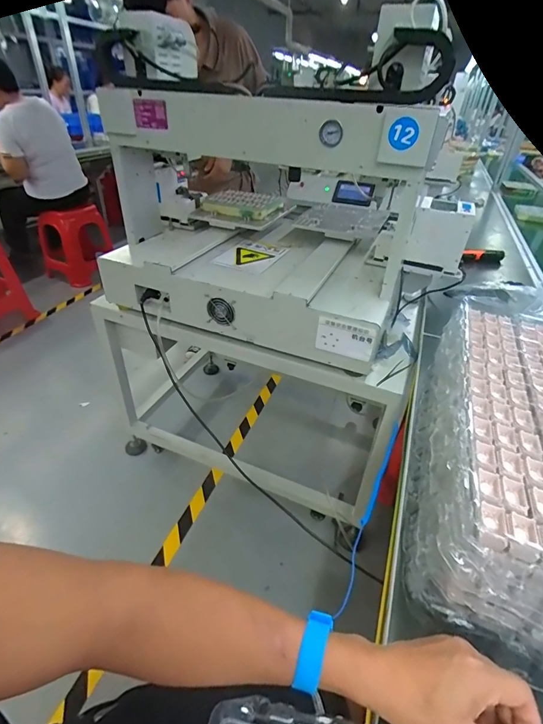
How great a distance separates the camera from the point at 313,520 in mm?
1216

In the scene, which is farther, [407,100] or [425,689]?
[407,100]

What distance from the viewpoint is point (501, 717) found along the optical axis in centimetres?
30.7

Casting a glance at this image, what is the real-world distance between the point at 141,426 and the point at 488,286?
1219 millimetres

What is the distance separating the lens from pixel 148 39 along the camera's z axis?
0.76 meters

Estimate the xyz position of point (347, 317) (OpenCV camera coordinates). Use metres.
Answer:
(0.156, -0.092, 0.752)

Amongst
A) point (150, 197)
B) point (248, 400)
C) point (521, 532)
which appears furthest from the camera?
point (248, 400)

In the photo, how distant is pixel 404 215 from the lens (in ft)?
2.44

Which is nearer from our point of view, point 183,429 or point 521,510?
point 521,510

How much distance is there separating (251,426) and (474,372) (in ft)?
3.93

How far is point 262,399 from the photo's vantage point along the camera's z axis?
175.9 centimetres

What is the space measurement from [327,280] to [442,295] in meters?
0.37

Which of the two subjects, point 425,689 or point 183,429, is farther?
point 183,429

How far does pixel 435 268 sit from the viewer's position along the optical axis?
91.5 cm

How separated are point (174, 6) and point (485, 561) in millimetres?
1430

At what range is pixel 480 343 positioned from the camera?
57.3 cm

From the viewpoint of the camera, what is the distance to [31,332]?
2174mm

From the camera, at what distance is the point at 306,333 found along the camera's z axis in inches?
31.89

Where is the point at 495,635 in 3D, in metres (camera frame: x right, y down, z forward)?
(0.208, 0.255, 0.348)

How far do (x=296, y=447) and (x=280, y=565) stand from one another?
470mm

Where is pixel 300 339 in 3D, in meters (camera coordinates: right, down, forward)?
(0.066, -0.050, 0.826)

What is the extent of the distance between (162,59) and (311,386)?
1.21 m

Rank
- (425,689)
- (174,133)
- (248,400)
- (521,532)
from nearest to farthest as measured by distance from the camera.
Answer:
(425,689)
(521,532)
(174,133)
(248,400)
